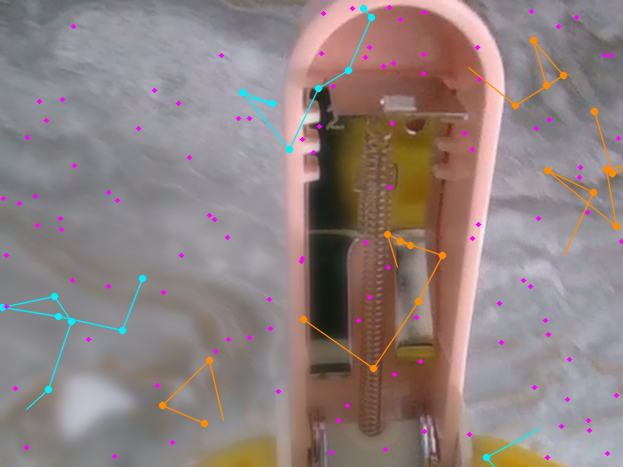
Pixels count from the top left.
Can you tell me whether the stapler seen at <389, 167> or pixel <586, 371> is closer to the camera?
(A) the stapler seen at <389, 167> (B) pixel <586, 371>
(A)
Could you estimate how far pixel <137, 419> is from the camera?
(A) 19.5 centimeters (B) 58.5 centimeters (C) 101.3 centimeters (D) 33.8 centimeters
(A)
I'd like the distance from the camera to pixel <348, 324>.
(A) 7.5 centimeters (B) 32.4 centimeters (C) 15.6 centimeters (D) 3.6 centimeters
(A)
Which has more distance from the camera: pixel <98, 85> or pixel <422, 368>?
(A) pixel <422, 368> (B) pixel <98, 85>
(B)
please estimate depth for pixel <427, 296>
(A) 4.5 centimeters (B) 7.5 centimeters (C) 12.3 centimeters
(B)
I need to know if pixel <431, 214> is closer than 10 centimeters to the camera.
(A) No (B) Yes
(B)
